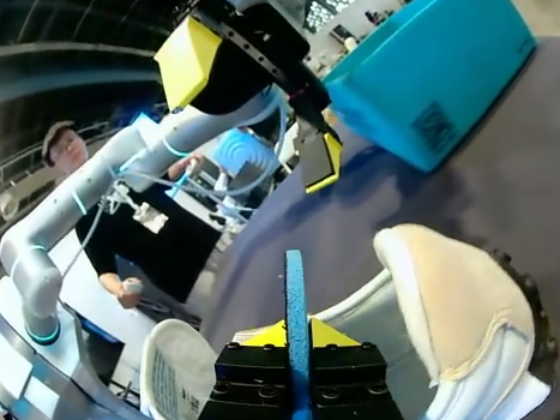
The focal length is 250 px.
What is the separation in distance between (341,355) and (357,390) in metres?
0.016

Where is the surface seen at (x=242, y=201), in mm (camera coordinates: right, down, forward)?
(-411, -101, 2777)

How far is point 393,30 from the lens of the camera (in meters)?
0.456

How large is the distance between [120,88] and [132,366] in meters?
6.351

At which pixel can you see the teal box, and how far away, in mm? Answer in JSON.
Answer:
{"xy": [429, 65], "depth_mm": 195}

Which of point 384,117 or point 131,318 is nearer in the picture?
point 384,117

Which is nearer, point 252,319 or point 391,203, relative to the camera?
point 391,203

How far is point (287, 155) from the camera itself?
73.16 inches

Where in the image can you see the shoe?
[465,316]

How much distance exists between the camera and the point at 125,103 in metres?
5.782

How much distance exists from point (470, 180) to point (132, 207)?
1040 millimetres

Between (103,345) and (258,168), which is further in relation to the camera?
(258,168)

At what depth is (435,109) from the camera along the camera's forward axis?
0.215 meters

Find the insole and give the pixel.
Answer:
(294,293)

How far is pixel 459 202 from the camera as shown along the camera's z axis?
0.620 ft

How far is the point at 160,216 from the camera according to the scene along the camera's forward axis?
92.9 centimetres

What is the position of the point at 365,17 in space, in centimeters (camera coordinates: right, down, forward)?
(220.5, -548.2, 527.5)

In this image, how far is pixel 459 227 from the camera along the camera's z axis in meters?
0.175

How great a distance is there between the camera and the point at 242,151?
10.287 feet

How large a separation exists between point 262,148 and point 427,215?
9.861 feet
